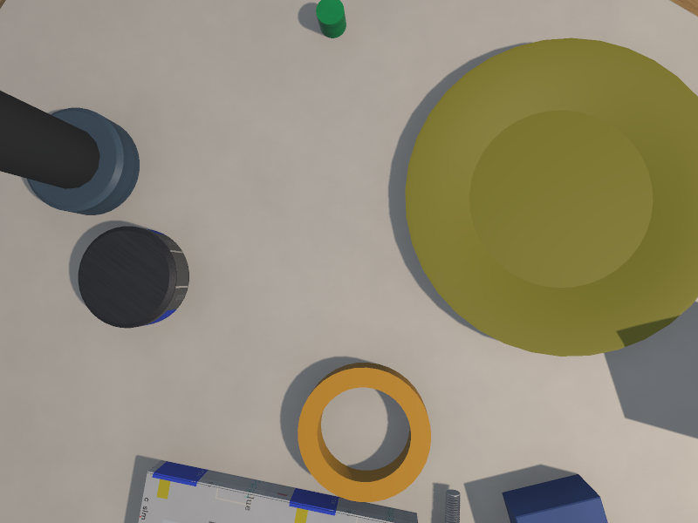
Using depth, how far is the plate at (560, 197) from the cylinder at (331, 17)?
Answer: 24.3 centimeters
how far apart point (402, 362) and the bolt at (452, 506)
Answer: 12.1 centimeters
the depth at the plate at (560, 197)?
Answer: 41.3 centimeters
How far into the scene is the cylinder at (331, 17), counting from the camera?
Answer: 41.1 centimeters
